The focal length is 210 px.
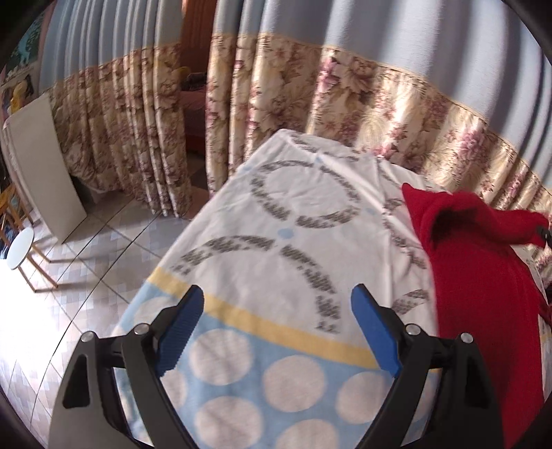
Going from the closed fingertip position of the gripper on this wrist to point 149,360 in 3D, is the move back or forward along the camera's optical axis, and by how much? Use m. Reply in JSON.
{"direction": "back", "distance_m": 0.078}

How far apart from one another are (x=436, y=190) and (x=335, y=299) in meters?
0.424

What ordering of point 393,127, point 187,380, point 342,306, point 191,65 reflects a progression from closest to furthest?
1. point 187,380
2. point 342,306
3. point 393,127
4. point 191,65

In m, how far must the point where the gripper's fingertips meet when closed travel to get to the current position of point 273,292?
0.059

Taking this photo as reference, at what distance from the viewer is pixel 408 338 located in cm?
6.3

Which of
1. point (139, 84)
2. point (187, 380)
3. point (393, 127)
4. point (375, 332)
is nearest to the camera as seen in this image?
point (375, 332)

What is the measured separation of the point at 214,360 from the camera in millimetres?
134

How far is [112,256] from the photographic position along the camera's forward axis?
2.976 feet

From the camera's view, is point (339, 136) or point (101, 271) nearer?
point (339, 136)

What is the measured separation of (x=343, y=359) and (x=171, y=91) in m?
0.954

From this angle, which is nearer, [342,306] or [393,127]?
[342,306]

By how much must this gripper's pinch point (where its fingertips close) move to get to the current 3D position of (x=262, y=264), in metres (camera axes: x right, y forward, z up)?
(-0.014, 0.074, -0.001)

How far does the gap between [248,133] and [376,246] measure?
54.2cm

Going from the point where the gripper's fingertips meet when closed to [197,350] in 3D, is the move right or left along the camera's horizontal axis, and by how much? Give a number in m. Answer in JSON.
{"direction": "left", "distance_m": 0.061}

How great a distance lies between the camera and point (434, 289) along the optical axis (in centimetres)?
20.5

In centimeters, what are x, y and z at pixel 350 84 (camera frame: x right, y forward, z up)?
(21.8, 49.5, 42.1)

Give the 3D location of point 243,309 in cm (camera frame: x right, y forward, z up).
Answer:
(-2.8, 16.9, -7.0)

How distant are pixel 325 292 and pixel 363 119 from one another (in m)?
0.611

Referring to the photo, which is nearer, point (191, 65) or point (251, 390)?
point (251, 390)

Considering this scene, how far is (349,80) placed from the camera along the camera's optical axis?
48.4 centimetres

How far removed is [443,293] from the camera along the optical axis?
193 millimetres

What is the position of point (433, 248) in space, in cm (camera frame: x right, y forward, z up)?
(22.0, 23.8, -2.9)

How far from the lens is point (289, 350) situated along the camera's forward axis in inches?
5.88

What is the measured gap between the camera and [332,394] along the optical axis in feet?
0.406

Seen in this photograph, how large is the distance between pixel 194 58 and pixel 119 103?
5.685 feet

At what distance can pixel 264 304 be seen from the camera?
175 millimetres

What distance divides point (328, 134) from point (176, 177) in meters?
0.735
